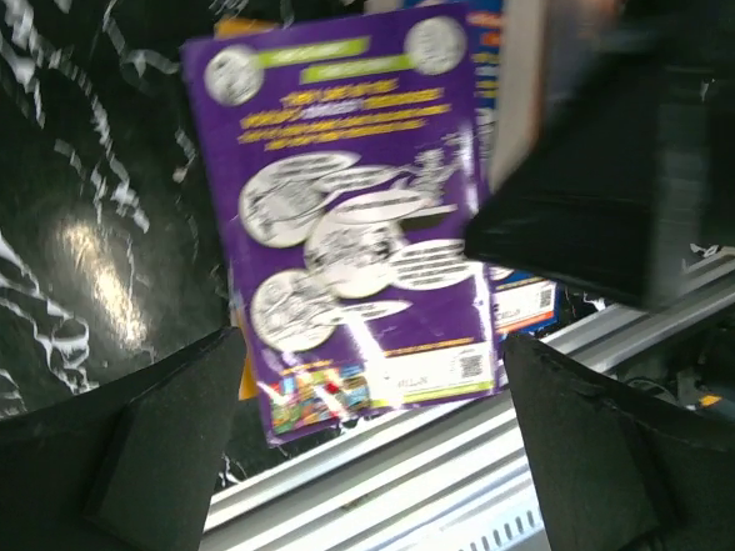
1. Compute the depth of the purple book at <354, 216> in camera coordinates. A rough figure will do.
Roughly 24 centimeters from the viewpoint.
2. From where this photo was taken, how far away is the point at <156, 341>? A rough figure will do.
29 centimeters from the camera.
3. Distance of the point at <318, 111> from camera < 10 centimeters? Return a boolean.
false
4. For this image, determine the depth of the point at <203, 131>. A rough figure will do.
Somewhere near 22 centimeters.
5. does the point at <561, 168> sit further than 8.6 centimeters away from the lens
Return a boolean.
true
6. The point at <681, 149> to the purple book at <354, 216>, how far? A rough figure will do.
About 15 centimeters apart.
